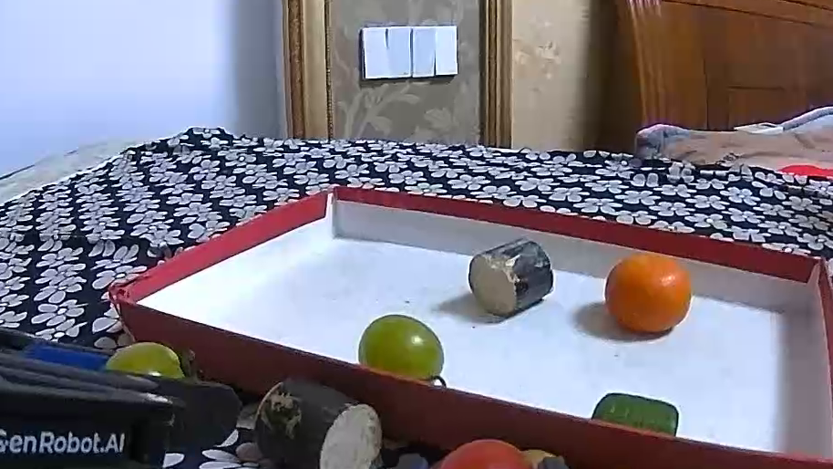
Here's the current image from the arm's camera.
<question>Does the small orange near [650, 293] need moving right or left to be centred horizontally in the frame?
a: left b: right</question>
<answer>a</answer>
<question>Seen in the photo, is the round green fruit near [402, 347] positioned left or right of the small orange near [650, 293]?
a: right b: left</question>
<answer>b</answer>
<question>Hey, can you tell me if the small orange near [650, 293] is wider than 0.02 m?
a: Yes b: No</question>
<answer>a</answer>
